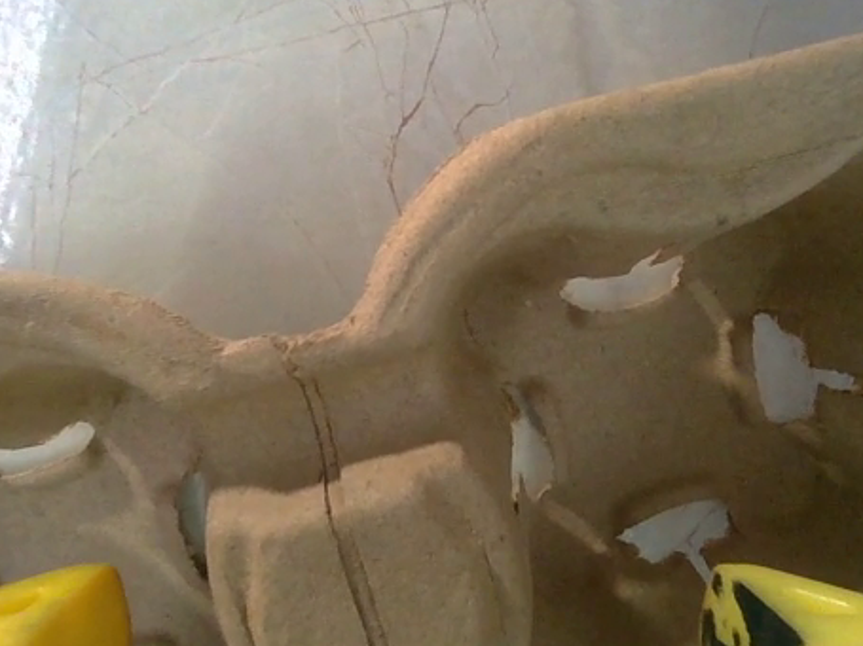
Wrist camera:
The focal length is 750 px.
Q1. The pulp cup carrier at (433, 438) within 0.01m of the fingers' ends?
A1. Nope.

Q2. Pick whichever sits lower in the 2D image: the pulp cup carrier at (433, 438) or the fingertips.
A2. The fingertips.

